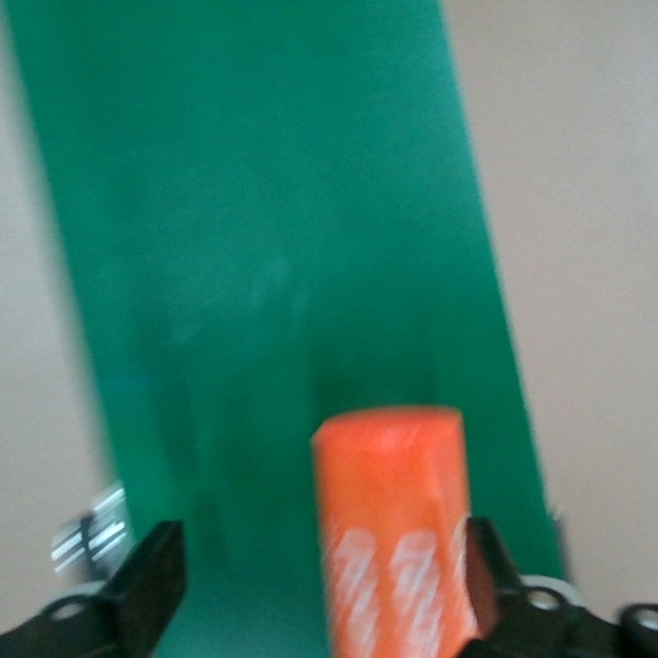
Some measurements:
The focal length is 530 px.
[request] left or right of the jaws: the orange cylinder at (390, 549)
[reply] Right, I think.
